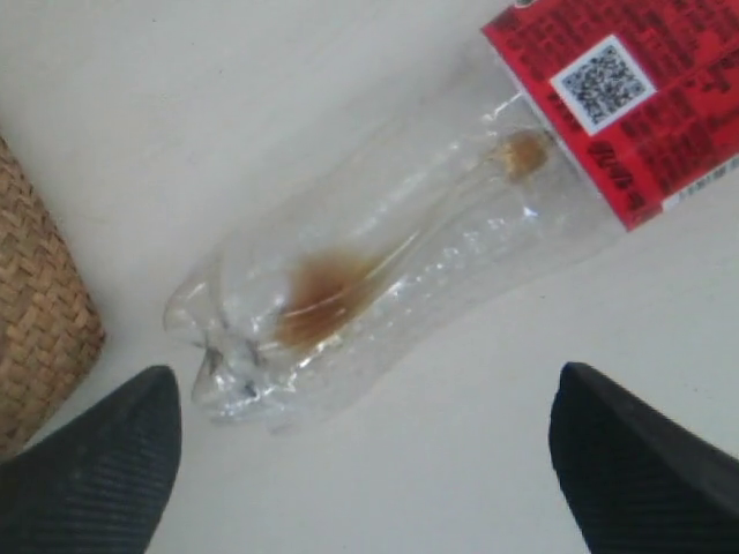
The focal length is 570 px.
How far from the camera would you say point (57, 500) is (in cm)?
7.5

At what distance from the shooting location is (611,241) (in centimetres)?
17.6

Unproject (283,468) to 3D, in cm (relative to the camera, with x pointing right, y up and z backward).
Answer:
(-3.3, -8.5, -22.6)

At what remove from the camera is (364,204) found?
7.84 inches

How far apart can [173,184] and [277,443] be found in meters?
0.11

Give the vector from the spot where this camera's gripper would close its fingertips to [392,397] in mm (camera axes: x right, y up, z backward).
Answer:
(9, -21, -87)

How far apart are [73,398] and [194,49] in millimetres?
161

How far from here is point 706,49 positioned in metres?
0.11

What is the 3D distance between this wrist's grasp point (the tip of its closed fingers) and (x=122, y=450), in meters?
0.05

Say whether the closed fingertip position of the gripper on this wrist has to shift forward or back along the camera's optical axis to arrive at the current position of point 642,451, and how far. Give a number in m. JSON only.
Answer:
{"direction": "back", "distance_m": 0.034}

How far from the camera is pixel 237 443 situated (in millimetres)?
231

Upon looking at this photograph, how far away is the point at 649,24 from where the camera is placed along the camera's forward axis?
114mm

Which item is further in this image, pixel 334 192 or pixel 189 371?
pixel 189 371

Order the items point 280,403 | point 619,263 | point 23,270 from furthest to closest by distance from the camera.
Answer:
point 280,403
point 23,270
point 619,263

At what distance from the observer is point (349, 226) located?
20.2cm

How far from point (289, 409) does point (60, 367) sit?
85 millimetres

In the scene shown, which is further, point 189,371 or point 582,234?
point 189,371

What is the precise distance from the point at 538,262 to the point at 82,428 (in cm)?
13.9

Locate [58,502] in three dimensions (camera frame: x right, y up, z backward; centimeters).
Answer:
(-4.0, -3.3, -7.5)

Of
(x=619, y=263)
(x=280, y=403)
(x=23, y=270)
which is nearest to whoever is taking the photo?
(x=619, y=263)

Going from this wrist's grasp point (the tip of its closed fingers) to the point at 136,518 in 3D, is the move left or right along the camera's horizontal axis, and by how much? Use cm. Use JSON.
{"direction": "left", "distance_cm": 3.9}

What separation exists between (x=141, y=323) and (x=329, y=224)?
3.72 inches

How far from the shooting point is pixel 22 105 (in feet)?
0.78

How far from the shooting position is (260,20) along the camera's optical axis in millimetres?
201

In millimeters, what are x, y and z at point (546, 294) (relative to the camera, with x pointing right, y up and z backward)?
(58, -13, -185)

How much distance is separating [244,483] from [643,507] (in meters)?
0.18
